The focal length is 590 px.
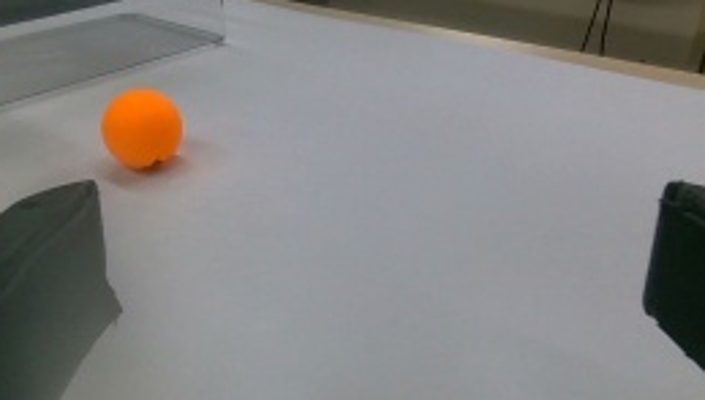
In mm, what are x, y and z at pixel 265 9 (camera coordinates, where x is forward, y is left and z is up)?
(577, 87, 191)

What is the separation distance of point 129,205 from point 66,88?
174mm

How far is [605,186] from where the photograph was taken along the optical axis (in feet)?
0.941

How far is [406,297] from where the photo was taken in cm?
21.8

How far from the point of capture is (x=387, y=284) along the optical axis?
8.86 inches

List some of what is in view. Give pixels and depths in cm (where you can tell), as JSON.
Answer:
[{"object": "clear bin", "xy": [17, 23]}, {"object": "loose ball", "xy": [142, 129], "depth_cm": 27.7}]

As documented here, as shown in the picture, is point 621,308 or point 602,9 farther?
point 602,9

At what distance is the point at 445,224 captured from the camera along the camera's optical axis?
0.259 m

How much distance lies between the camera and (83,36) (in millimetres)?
387

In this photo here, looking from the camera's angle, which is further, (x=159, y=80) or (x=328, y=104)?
(x=159, y=80)

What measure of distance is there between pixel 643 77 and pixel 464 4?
1.287 meters

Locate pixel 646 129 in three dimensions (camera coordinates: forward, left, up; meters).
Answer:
(0.341, -0.166, 0.040)

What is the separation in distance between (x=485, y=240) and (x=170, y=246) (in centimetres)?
13.1

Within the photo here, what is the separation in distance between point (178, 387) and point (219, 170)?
13.8 cm

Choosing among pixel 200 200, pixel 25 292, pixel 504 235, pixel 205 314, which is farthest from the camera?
pixel 200 200

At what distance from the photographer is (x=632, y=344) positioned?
20.1 centimetres

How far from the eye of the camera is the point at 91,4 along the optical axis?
0.382 m

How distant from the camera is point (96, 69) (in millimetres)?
407
